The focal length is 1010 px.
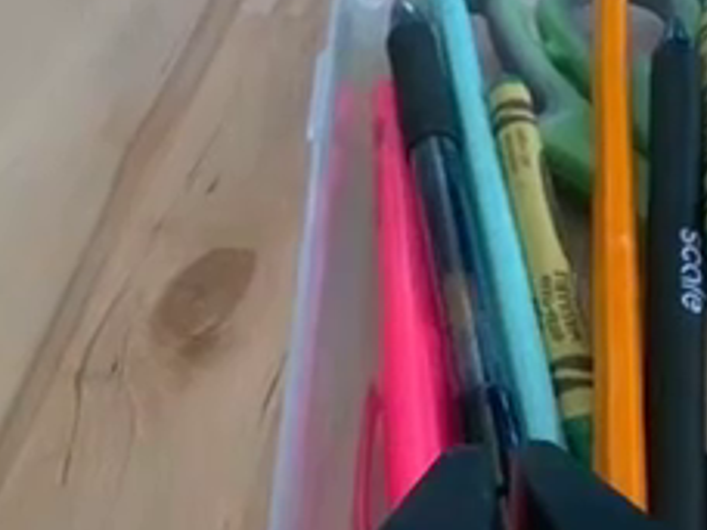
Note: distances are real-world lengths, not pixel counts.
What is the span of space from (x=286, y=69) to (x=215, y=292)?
7.1 cm

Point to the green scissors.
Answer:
(565, 48)

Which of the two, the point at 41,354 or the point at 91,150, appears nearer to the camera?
the point at 41,354

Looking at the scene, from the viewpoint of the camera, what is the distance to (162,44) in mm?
247

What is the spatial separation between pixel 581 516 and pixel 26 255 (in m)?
0.142

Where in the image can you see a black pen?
(671, 283)

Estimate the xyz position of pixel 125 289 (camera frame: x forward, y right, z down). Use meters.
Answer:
(0.188, -0.042, 0.005)

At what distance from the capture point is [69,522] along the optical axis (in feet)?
0.502

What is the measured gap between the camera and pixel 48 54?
24.7 centimetres

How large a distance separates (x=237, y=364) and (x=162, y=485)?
0.087ft

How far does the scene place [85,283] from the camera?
190mm

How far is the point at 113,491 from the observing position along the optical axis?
15.7 centimetres

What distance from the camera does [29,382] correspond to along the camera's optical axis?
6.81 inches

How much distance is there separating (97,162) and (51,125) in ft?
0.061

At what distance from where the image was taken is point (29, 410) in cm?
16.9

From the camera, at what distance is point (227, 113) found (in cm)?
22.6

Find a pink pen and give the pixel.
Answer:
(401, 311)

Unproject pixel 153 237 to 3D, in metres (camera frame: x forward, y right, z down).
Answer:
(0.199, -0.039, -0.005)
